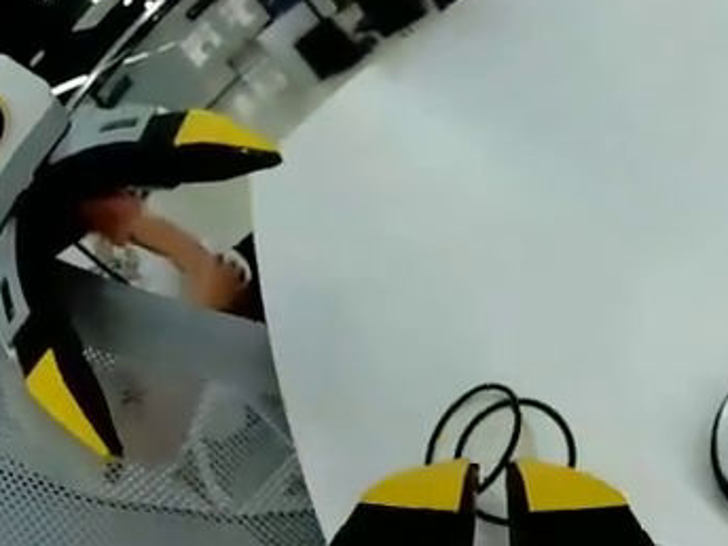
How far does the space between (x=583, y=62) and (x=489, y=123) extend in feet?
0.24

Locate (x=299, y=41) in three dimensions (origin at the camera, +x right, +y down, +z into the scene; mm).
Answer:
(-593, -1736, 3118)

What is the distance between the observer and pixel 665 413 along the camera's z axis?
0.11 meters

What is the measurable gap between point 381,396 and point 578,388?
0.275ft

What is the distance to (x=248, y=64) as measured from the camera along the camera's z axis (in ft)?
14.84

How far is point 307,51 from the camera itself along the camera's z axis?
316.7 cm

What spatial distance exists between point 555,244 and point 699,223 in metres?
0.06

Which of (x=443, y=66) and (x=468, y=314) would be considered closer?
(x=468, y=314)

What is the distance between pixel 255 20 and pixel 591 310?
513.4 cm

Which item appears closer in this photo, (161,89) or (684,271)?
(684,271)

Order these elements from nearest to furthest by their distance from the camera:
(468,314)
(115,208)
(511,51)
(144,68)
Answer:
(468,314) → (115,208) → (511,51) → (144,68)

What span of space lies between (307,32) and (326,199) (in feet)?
10.82

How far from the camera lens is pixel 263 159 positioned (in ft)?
0.56

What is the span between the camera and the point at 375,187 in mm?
293

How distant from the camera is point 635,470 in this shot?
0.338 ft

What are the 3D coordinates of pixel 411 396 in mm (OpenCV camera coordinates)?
(17, 50, 176)

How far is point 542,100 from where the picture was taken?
235mm

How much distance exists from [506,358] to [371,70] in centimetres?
41.2

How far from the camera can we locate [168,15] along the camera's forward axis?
407.5 centimetres

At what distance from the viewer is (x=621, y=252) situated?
147mm

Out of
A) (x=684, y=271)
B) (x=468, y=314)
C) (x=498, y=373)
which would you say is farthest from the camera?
(x=468, y=314)

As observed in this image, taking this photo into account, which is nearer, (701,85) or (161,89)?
(701,85)

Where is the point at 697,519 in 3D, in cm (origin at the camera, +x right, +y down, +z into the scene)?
(8.3, 7.1, 8.3)
